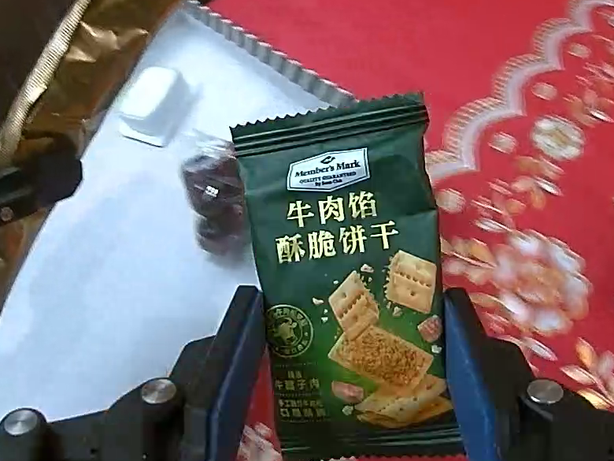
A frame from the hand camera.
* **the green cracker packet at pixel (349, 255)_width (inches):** 1.7
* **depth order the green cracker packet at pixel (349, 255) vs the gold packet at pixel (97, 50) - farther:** gold packet
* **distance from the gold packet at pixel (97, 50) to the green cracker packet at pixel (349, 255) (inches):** 4.3
